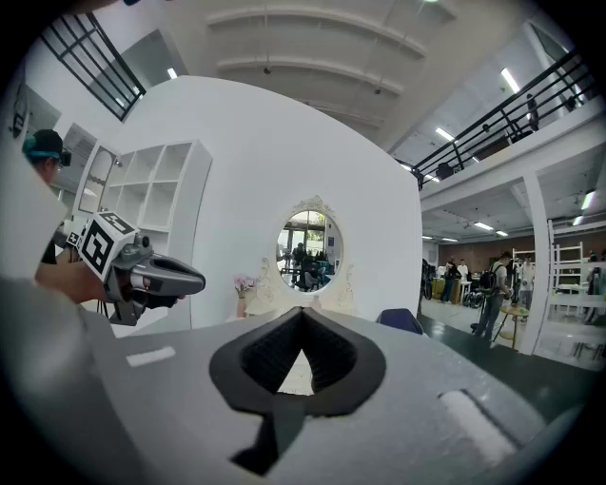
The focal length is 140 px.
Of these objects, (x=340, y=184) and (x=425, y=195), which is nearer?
(x=340, y=184)

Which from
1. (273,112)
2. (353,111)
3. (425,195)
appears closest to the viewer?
(273,112)

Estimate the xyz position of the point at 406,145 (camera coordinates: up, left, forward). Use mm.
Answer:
(3041, -3285, 3426)

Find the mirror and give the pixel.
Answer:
[307,251]

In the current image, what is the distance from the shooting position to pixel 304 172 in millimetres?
995

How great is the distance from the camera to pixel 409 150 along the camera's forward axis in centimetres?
353.9

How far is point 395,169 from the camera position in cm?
111.8

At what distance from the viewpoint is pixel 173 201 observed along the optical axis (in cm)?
66.8

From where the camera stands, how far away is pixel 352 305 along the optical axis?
3.103 feet

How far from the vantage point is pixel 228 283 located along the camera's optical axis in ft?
2.973

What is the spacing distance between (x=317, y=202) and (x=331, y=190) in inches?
6.40

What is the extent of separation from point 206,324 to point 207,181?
43.24 inches

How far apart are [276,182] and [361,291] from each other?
100.6 centimetres

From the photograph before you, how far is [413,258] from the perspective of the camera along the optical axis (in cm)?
108.1

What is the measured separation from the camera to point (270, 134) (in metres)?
0.997

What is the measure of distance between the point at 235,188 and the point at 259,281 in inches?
26.89

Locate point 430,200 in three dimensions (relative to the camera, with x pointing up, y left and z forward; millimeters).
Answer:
(887, -2703, 2385)

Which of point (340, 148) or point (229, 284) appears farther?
point (340, 148)
